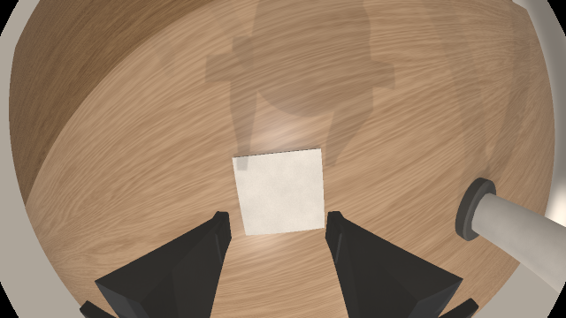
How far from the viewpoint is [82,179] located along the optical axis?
15.3cm

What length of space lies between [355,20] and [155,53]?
190mm

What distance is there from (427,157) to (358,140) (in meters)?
0.09

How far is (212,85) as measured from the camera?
143 millimetres

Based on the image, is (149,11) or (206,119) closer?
(206,119)

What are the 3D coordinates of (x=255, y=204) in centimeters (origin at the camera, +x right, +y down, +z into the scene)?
(-2.3, 3.8, 15.6)

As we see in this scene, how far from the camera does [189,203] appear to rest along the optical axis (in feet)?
0.52

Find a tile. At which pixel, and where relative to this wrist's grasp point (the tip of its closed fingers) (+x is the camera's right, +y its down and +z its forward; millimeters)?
[280,191], offset (1, -14, 47)

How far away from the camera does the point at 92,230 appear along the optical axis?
6.53 inches

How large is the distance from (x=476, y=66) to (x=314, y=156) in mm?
262

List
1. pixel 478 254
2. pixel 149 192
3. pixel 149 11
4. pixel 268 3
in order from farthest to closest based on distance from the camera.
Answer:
pixel 149 11
pixel 478 254
pixel 149 192
pixel 268 3

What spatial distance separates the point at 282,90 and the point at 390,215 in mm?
155

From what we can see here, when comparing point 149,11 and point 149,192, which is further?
point 149,11

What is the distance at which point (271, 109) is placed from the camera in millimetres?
148

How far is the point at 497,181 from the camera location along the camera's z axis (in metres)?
0.17

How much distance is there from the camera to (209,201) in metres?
0.16

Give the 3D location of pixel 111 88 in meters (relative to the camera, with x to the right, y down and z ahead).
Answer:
(-0.184, -0.076, 0.138)

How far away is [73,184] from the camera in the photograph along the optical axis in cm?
15.4
